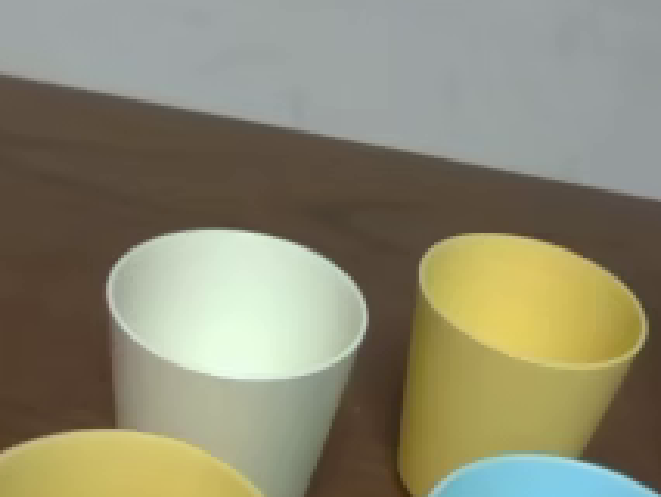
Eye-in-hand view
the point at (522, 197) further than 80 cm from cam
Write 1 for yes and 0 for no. 0
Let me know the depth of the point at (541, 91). 57.3 cm
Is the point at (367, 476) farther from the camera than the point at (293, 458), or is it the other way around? The point at (367, 476)
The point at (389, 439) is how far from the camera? 38.2 cm
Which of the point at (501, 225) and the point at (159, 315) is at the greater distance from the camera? The point at (501, 225)
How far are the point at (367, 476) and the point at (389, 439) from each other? 2.4 cm
